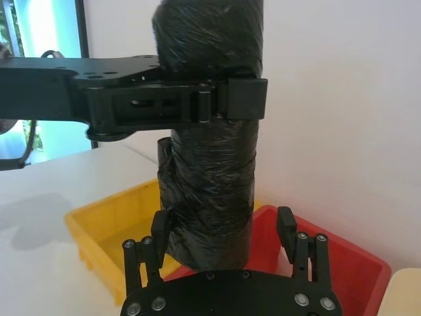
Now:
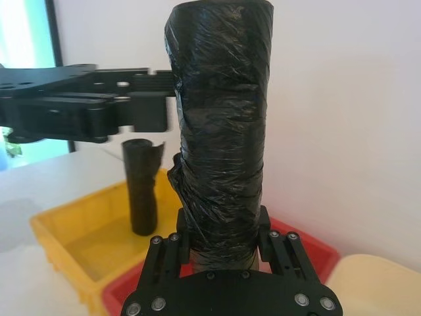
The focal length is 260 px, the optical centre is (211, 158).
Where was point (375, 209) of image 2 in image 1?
out of view
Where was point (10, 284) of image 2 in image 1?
[46, 280]
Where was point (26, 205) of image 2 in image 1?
[56, 201]
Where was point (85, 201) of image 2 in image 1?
[117, 199]
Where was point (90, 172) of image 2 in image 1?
[116, 170]
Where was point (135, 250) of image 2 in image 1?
hidden
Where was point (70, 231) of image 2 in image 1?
[101, 229]
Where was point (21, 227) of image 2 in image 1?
[52, 223]
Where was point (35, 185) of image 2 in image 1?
[63, 181]
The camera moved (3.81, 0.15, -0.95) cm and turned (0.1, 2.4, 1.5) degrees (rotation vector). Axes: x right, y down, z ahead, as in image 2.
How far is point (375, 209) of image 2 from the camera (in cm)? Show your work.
In image 1: out of view, so can't triangulate
Estimated depth ~ 34.1 cm
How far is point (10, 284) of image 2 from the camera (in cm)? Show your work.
In image 1: (46, 280)
Lens distortion: small
With the camera's turn undone = (46, 280) rotated by (-0.1, -2.4, -1.5) degrees = (34, 289)
Disparity in x = 34 - 10 = 24 px
Pixels from centre = 34 - 211 = -177 px
Depth = (focal length * move right - pixels from centre * move ahead) / disparity = (260 * 3.81 - (-177) * (-0.95)) / 24 = (990.6 - 168.15) / 24 = 822.45 / 24 = 34.3 cm
